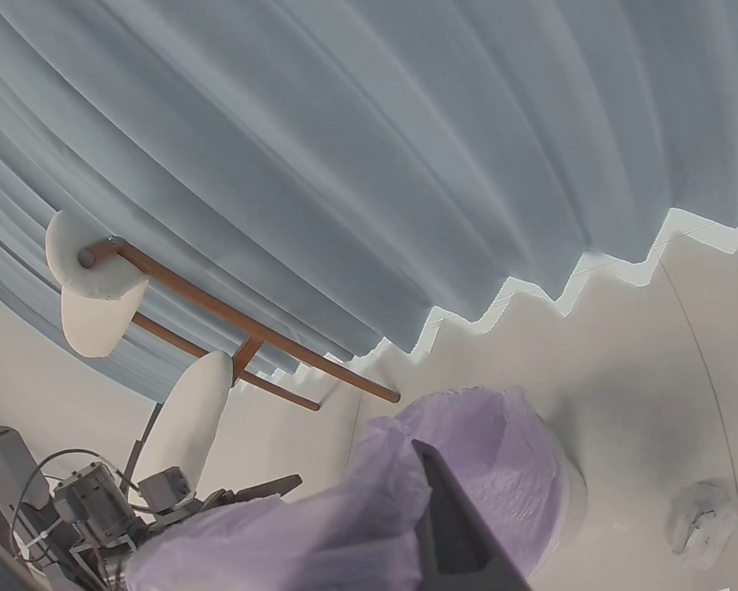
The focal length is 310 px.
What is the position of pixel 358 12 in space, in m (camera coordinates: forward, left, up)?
(0.262, 0.021, 0.301)

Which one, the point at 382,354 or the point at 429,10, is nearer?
the point at 429,10

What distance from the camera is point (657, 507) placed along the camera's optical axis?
0.843 ft

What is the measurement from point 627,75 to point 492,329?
535mm

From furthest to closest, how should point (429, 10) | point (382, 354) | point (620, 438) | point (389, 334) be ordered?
point (382, 354)
point (389, 334)
point (620, 438)
point (429, 10)

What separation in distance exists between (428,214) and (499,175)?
16.5cm

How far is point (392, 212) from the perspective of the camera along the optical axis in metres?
0.503

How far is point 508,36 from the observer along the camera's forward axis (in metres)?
0.275

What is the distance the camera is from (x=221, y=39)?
0.333 m

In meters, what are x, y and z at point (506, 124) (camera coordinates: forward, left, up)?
(0.361, -0.180, 0.232)

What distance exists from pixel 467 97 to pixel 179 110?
0.474 metres

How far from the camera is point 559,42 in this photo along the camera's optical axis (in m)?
0.236

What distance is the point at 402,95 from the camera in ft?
1.135

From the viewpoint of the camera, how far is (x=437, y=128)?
1.152 feet

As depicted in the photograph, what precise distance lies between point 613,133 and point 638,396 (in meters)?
0.385

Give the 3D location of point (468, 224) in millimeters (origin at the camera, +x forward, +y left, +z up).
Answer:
(558, -185, 133)

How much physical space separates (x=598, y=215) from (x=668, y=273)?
0.574ft

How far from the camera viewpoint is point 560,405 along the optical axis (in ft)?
1.489

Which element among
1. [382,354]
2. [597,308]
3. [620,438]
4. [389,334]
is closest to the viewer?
[620,438]

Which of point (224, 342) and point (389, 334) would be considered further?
point (224, 342)

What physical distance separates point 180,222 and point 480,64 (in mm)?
634

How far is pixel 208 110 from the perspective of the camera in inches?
18.60

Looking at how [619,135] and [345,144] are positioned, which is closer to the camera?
[619,135]
